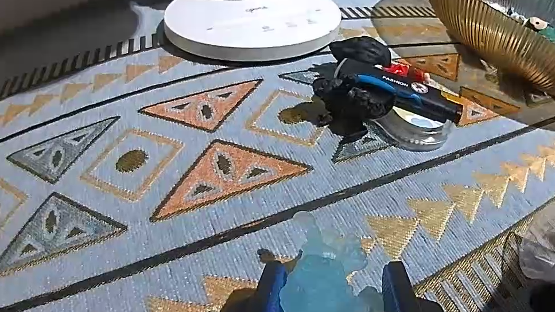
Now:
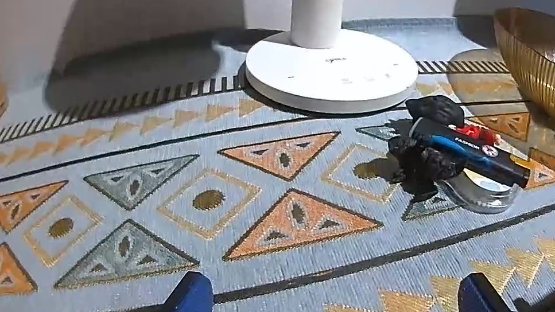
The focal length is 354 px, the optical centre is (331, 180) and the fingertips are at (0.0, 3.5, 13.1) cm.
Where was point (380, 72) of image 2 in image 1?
[302, 18]
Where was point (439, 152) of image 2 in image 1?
[366, 91]
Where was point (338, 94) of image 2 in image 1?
[259, 42]
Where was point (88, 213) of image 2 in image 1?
[13, 192]
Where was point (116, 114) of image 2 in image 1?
[36, 87]
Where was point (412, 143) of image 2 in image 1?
[338, 82]
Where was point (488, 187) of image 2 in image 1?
[420, 124]
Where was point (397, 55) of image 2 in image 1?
[319, 2]
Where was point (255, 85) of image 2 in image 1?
[174, 40]
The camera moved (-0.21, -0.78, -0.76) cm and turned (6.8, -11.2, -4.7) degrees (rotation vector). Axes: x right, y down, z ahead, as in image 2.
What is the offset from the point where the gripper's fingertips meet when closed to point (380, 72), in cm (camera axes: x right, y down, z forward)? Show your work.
Match in image 1: (302, 18)
Lens distortion: too large to triangulate
Depth by eye ≈ 29.0 cm
Right of the camera ≈ 4.2 cm
Down from the camera ≈ -9.2 cm
Offset = (right, down, depth) − fingertips = (4.2, -9.2, 29.0) − (0.0, 3.5, 13.1) = (4.2, -12.7, 15.9) cm
Would the fingertips close on that exact spot? no
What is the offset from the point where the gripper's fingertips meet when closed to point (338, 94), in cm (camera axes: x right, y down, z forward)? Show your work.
Match in image 1: (259, 42)
Lens distortion: small
Corrected for the turn = (259, 42) rotated by (-6.8, 11.2, 4.7) degrees = (340, 88)
Disparity in y = 88 − 94 = -6 px, too small to triangulate
Depth by eye ≈ 25.8 cm
Right of the camera = (x − centre x) × depth ÷ focal length = (338 − 331) × 25.8 ÷ 354 = 0.5 cm
Down from the camera = (y − centre y) × depth ÷ focal length = (94 − 180) × 25.8 ÷ 354 = -6.3 cm
Offset = (right, down, depth) − fingertips = (0.5, -6.3, 25.8) − (0.0, 3.5, 13.1) = (0.5, -9.8, 12.7) cm
Would the fingertips close on that exact spot? no
